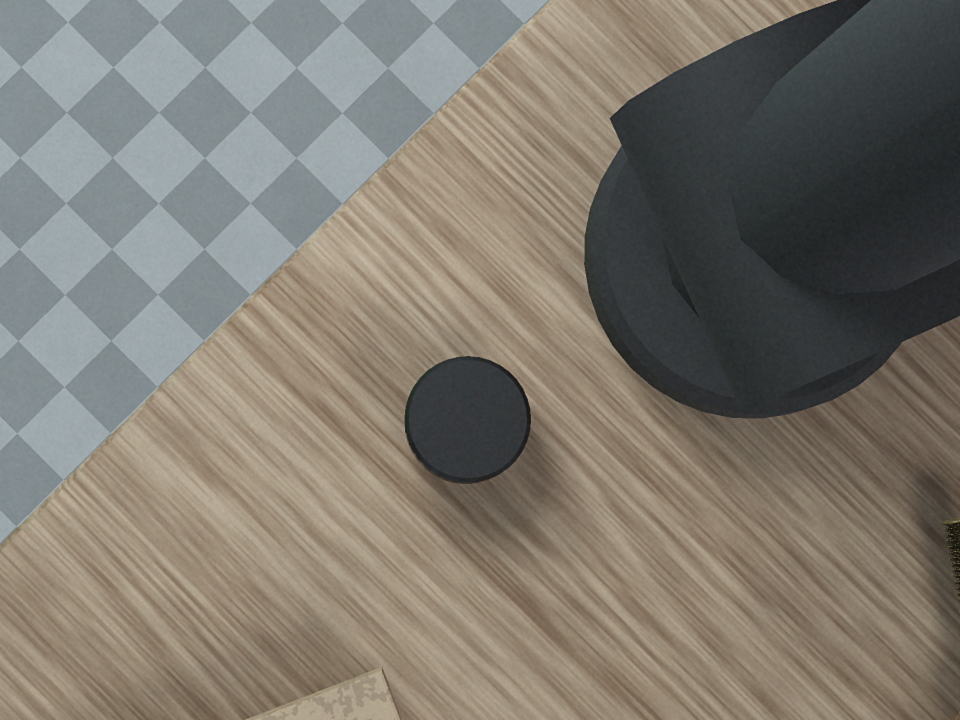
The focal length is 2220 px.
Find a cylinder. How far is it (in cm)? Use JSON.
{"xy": [467, 420], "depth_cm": 70.9}
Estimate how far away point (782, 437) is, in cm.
73.7
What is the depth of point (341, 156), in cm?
136.0
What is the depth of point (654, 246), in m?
0.70
